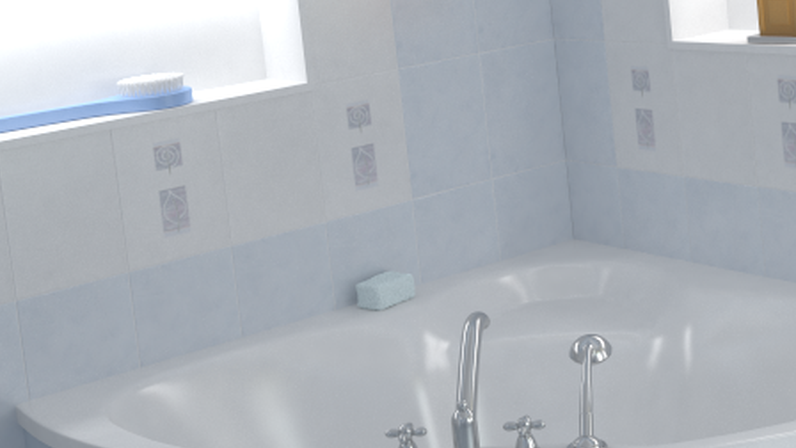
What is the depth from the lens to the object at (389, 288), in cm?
384.6
